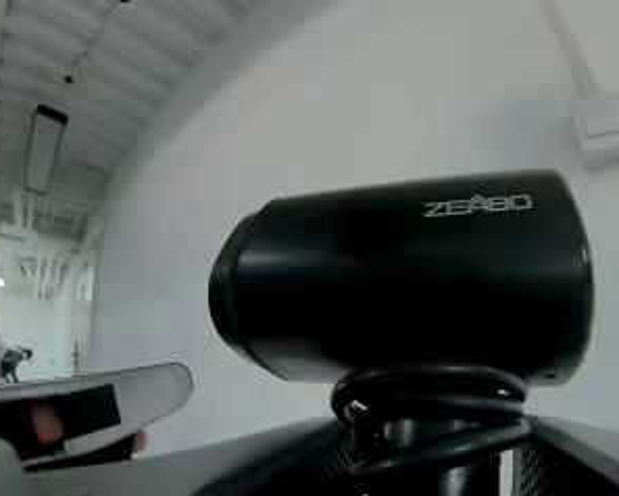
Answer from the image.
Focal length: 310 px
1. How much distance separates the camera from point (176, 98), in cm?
183.0 centimetres.
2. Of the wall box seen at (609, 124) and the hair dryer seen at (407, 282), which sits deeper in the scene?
The wall box.
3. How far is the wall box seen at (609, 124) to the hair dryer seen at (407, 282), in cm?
40.0 centimetres.
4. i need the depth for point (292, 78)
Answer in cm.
87.7 centimetres.
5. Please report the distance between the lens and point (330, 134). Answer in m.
0.686 metres.
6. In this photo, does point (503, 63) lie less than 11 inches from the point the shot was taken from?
Nope.
